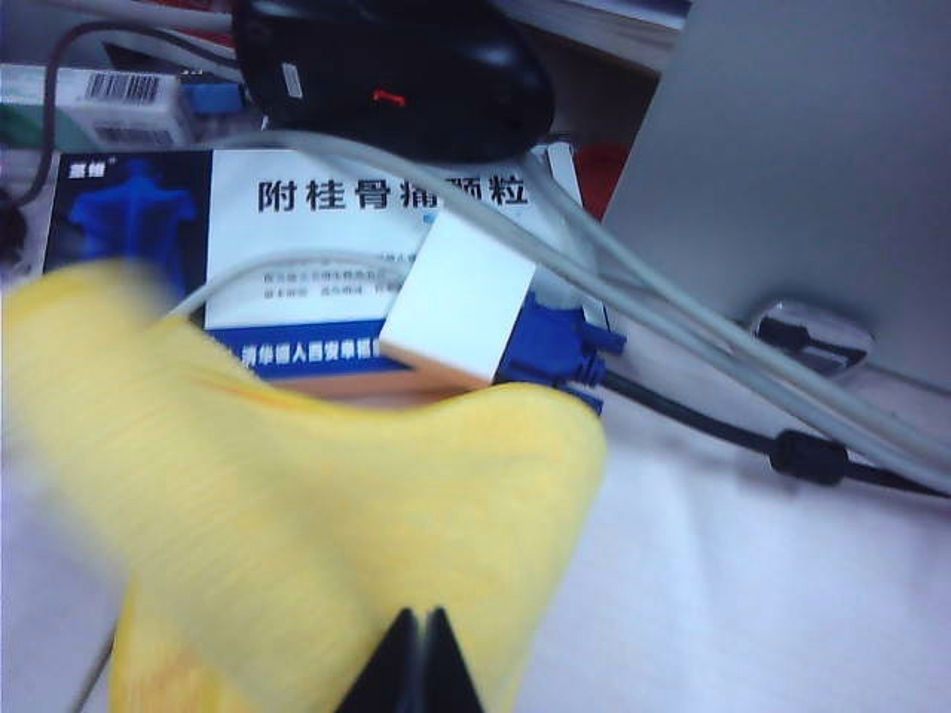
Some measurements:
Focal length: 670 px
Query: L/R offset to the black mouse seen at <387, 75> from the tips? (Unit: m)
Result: left 0.028 metres
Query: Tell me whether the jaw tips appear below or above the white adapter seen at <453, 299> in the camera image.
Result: below
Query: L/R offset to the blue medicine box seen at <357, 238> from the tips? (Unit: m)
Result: left 0.040 metres
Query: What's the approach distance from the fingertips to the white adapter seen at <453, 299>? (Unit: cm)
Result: 13.6 centimetres
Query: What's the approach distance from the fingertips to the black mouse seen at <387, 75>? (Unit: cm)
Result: 18.3 centimetres
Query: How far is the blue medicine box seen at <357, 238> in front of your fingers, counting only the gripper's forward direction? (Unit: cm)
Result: 16.6 centimetres
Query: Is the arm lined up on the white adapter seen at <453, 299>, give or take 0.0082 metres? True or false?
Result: false
